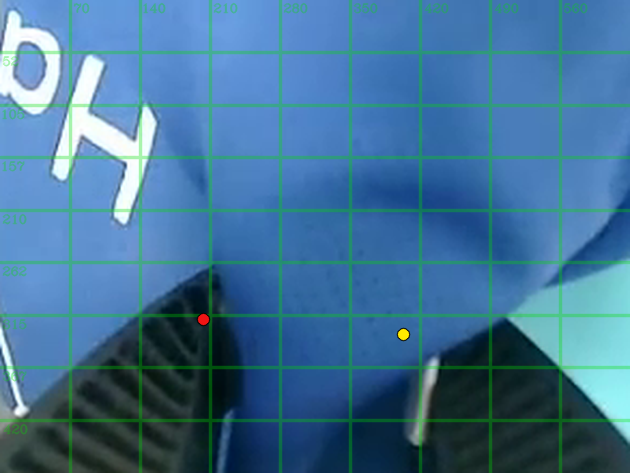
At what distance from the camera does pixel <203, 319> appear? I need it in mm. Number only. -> 119
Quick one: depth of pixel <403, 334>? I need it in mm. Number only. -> 108
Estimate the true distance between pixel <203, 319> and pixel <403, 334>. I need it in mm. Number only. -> 25
